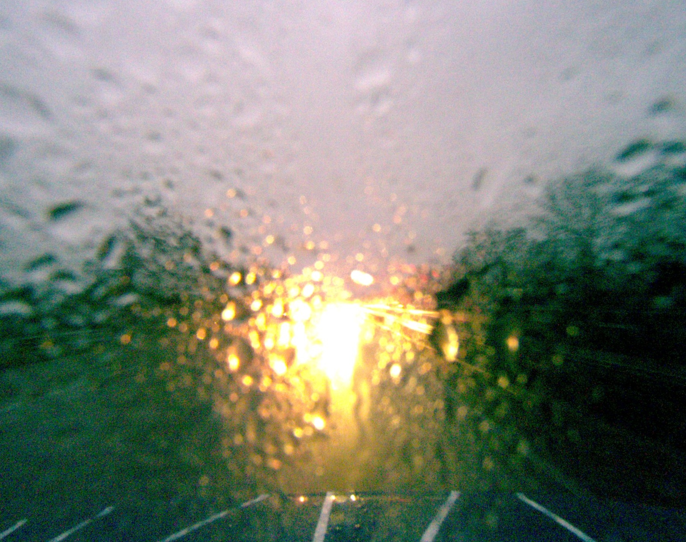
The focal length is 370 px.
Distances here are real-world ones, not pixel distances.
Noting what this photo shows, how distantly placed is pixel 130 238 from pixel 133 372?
1103 inches

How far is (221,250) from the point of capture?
35373 mm

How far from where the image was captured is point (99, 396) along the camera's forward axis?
22.3 ft

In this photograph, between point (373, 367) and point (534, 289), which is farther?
point (534, 289)

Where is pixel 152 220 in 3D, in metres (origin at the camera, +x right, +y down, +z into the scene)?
(-17.40, -4.46, 33.68)

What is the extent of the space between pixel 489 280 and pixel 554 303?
14.7m

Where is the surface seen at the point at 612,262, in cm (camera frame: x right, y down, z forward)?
(2118, -48, 2996)

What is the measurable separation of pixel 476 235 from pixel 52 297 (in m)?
49.4

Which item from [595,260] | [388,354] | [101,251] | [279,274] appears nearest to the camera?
[388,354]

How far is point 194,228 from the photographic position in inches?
1403

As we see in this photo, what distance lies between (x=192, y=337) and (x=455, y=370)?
51.4ft

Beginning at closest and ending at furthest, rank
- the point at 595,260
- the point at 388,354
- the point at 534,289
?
1. the point at 388,354
2. the point at 595,260
3. the point at 534,289

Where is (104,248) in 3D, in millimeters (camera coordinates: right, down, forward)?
(-21475, -1903, 32906)

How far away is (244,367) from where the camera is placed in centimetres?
970

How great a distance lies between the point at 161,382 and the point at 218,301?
35018mm

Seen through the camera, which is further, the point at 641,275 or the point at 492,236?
the point at 492,236

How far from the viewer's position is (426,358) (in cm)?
1060

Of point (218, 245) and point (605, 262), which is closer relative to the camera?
point (605, 262)

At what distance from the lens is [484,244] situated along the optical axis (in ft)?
151

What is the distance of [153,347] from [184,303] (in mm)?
19397

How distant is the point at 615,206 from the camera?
94.5 ft

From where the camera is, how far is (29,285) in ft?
127

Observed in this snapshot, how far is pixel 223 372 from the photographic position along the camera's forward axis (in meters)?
9.05
